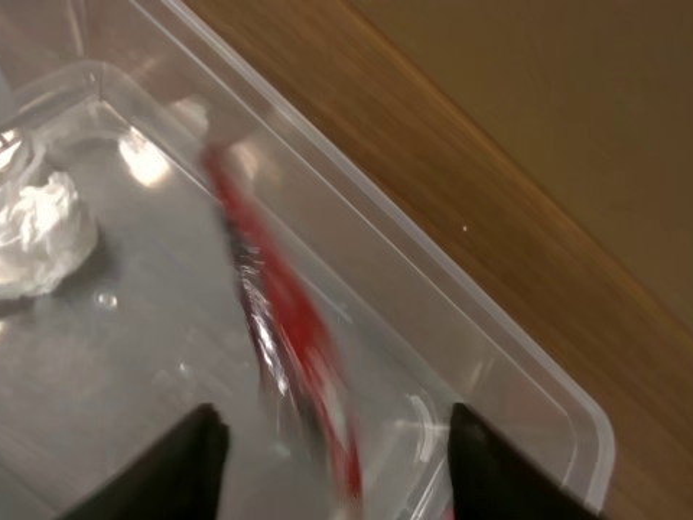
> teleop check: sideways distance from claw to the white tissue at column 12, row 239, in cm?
13.2 cm to the left
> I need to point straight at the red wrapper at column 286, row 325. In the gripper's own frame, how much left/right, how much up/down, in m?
0.029 m to the left, 0.080 m down
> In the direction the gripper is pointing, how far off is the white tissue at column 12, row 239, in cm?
Approximately 10.3 cm
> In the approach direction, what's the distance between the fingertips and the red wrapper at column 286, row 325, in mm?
Approximately 155 mm
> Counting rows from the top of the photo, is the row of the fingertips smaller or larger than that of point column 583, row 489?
Smaller
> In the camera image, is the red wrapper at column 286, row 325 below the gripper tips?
No
